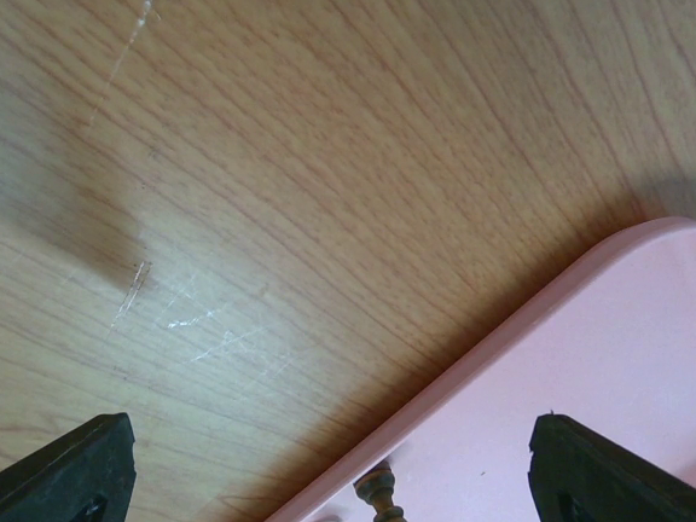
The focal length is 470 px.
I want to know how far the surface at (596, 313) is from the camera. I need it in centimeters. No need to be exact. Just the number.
17

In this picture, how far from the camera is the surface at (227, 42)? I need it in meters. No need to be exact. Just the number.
0.09

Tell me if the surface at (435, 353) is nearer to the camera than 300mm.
Yes.

